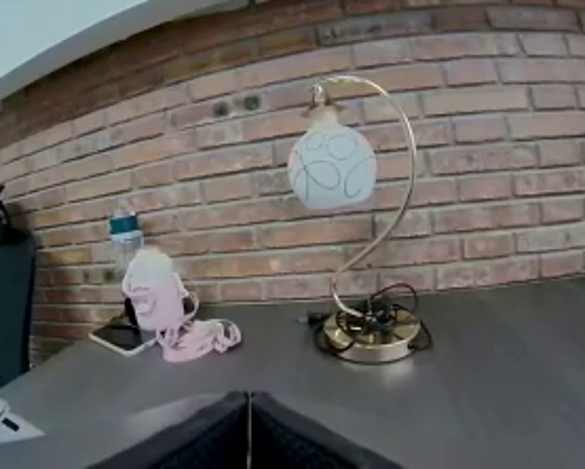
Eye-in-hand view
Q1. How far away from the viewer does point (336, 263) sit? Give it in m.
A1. From the lens, point (336, 263) is about 0.665 metres away.

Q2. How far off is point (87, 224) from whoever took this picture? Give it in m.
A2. The scene depth at point (87, 224) is 0.747 metres.

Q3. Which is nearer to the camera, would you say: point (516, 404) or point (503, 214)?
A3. Looking at point (516, 404) and point (503, 214), the camera sits closer to point (516, 404).

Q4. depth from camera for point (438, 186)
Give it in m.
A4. Point (438, 186) appears at a camera distance of 0.612 metres.

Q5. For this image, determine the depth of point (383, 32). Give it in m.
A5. Looking through the camera, point (383, 32) is about 0.579 metres away.

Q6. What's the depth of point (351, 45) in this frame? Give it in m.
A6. From where the picture was taken, point (351, 45) is about 0.593 metres away.

